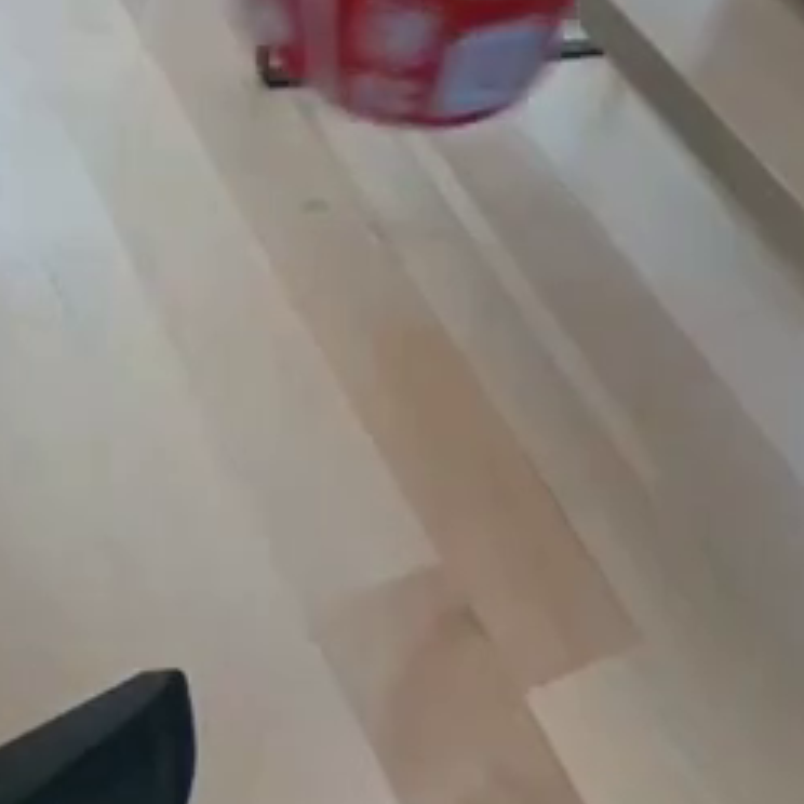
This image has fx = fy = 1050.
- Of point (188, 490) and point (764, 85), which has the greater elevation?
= point (764, 85)
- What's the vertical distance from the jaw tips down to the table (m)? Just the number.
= 0.167
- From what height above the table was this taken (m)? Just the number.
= 0.262
